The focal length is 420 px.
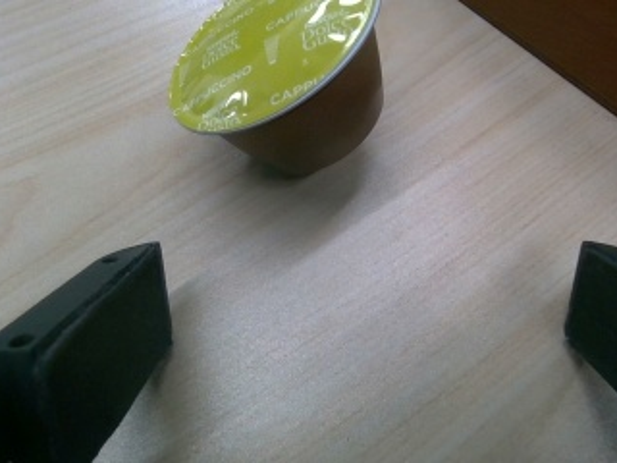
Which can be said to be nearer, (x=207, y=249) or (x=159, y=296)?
(x=159, y=296)

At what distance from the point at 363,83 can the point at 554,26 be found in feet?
0.27

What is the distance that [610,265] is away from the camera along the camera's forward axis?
0.242ft

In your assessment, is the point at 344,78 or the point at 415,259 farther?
the point at 415,259

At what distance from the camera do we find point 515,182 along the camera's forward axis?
0.12m

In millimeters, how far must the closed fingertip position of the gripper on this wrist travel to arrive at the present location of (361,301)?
13

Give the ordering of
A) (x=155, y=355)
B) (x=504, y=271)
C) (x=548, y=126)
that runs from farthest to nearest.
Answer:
(x=548, y=126) → (x=504, y=271) → (x=155, y=355)

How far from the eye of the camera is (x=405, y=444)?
0.09 m

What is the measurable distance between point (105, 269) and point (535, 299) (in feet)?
0.32

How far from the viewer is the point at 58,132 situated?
0.430 ft

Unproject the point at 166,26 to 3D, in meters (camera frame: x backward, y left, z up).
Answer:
(-0.152, 0.051, 0.074)

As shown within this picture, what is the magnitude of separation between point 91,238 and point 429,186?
0.09m

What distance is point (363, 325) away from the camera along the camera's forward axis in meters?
0.10

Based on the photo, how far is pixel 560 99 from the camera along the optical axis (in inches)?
5.17

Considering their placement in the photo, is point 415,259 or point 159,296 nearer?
point 159,296

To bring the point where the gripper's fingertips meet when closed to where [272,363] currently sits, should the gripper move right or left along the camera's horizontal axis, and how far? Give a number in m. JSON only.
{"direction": "left", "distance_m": 0.023}

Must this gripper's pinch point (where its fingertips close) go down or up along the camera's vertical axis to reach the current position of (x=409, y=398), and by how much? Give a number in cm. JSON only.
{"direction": "down", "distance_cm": 3.0}

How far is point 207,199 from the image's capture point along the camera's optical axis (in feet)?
0.39

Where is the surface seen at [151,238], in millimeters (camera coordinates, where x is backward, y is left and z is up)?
(-114, 42, -2)

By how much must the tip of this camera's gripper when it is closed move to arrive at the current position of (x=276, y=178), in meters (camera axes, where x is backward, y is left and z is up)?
(-0.008, 0.023, 0.023)

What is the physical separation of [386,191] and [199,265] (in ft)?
0.18

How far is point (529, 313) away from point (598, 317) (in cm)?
2.4

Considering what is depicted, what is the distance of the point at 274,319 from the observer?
10.3 centimetres

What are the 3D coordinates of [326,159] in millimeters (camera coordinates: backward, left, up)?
(-106, -5, 18)

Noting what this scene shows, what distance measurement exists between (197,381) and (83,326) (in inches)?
1.59

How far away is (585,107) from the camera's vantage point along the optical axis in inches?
5.09

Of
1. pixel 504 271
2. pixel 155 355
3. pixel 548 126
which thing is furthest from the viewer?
pixel 548 126
